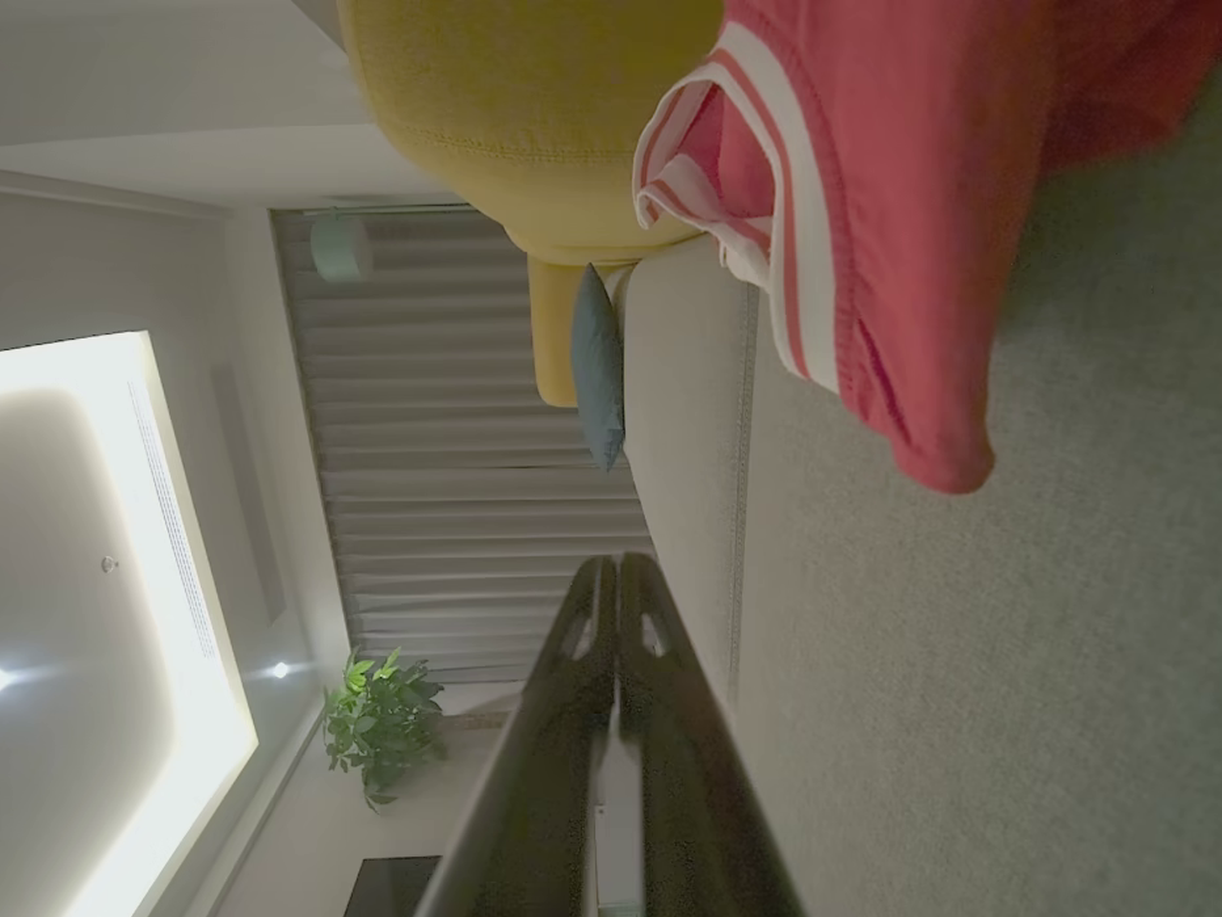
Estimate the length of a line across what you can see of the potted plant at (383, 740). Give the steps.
Real size ≈ 76.9 cm
Edge pixels: (382, 660), (385, 803)
Size in the image = √((385 − 382)² + (803 − 660)²) = 143 px
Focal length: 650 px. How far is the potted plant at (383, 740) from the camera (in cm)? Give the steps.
Distance from the camera = focal length × real size ÷ size in the image = 650 × 76.9 ÷ 143 = 349.5 cm
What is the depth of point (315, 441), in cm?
385.5
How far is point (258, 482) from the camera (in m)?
3.830
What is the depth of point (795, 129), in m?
0.149
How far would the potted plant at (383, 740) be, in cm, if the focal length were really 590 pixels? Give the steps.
Distance from the camera = focal length × real size ÷ size in the image = 590 × 76.9 ÷ 143 = 317.3 cm
